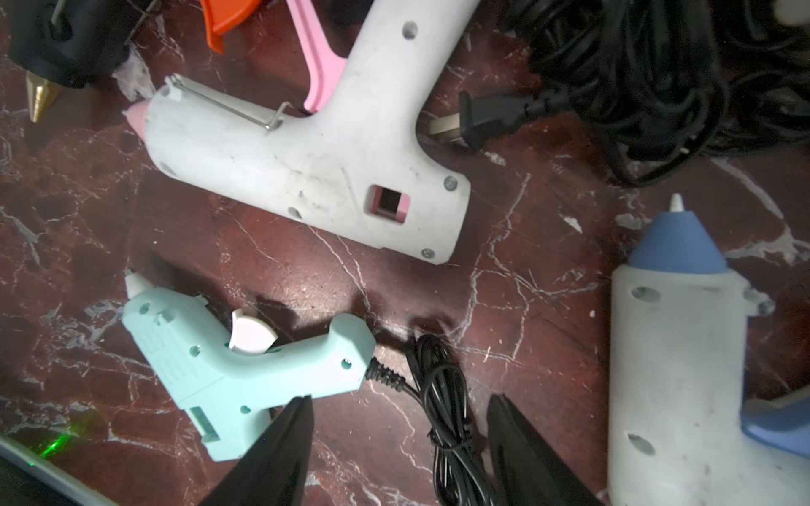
Query: How far forward, along the gripper's axis, is the mint glue gun seen at (211,372) from the tips of the jaws? Reply in plain English.
Result: The mint glue gun seen at (211,372) lies ahead of the gripper tips, along the gripper axis, by 1.7 in.
Query: Are you pointing at the mint glue gun seen at (211,372) closely enough that the miss is under 1.8 in? Answer yes or no.
Result: No
